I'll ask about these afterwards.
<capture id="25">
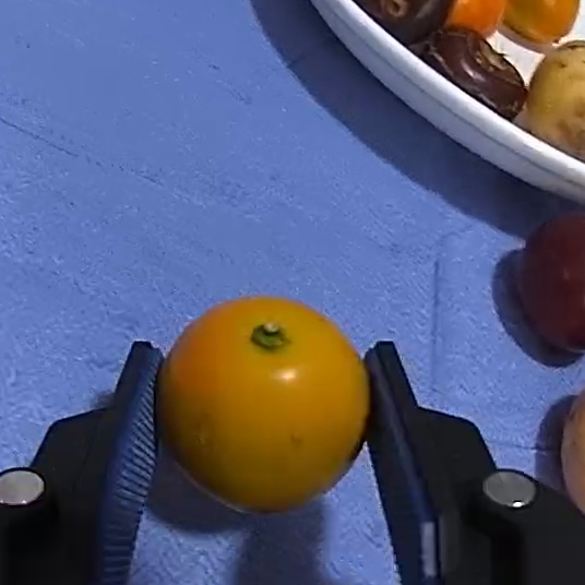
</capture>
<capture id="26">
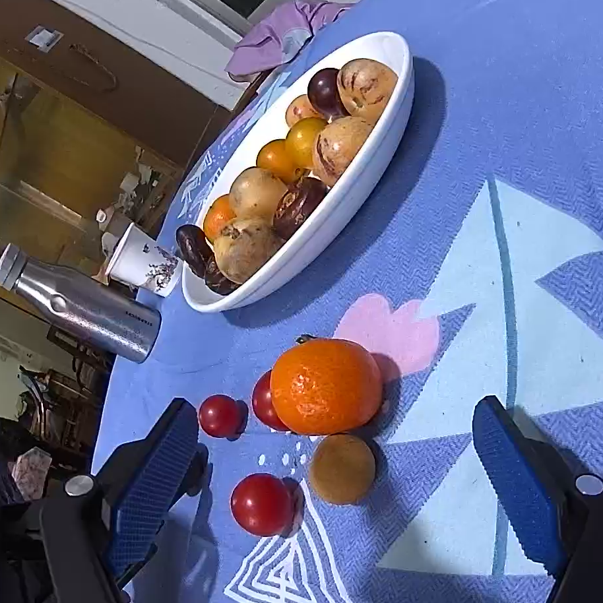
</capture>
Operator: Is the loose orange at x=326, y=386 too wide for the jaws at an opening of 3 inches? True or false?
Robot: False.
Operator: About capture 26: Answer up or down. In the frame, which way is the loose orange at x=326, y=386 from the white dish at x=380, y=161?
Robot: down
